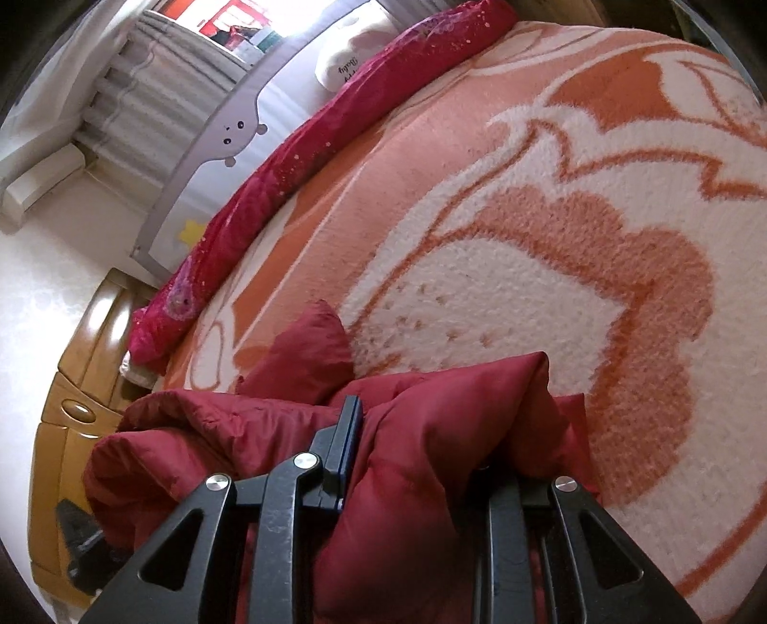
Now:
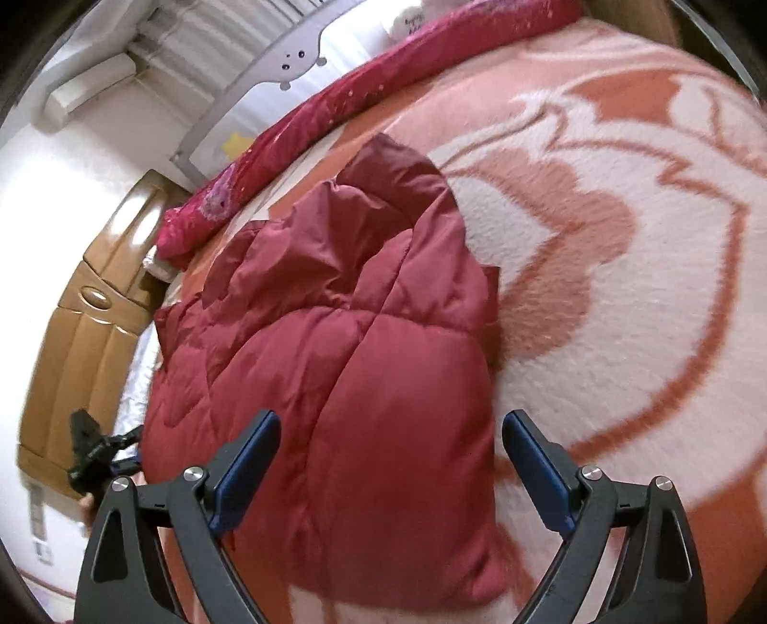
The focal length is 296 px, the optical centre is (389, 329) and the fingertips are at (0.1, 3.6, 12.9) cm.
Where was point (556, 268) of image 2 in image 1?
[641, 361]
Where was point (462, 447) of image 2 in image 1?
out of view
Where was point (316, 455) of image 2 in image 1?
out of view
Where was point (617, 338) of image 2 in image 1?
[726, 437]
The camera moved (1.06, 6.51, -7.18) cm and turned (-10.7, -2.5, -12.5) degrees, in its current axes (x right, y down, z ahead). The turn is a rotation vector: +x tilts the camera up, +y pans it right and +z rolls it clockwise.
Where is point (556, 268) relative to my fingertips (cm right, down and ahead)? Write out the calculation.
Match in image 1: (641, 361)
Lens distortion: too large to triangulate
Depth ~ 17.5 cm
Right of the camera ~ 11.3 cm
Down from the camera ~ -4.2 cm
Offset = (right, down, depth) - fingertips = (11.3, -4.2, 17.5) - (0.1, 3.6, 12.9) = (11.2, -7.8, 4.6) cm
Between the fingers? no
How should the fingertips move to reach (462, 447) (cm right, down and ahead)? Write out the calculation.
Match in image 1: out of view, so can't triangulate
Depth ~ 11.0 cm
Right of the camera ~ 2.9 cm
Down from the camera ~ 4.7 cm
Offset = (right, down, depth) - fingertips = (2.9, 4.7, 11.0) - (0.1, 3.6, 12.9) = (2.8, 1.1, -1.9) cm
Between the fingers? maybe
